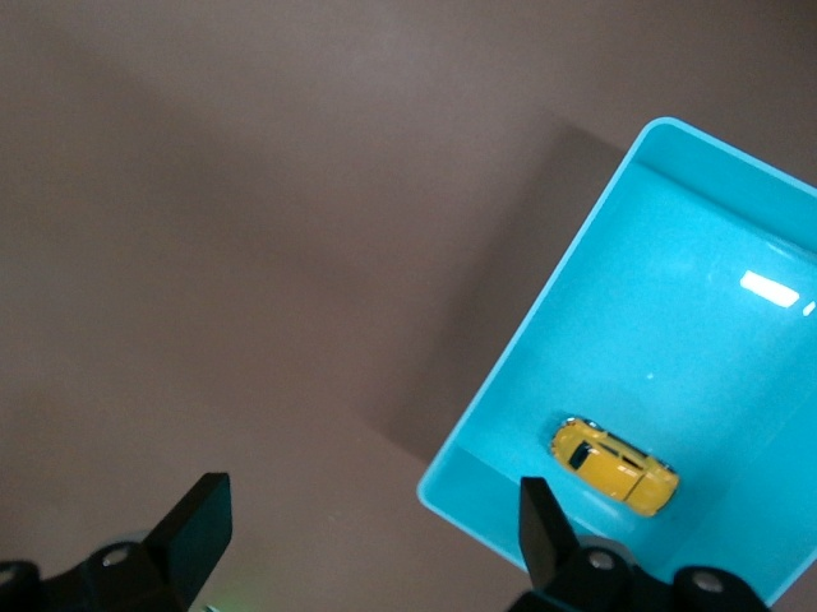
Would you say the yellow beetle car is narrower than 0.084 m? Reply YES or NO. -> YES
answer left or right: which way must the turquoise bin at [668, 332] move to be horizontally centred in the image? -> left
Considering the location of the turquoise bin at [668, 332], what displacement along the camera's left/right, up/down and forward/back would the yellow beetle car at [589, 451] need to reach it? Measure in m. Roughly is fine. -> 0.06 right, 0.10 up, 0.01 back
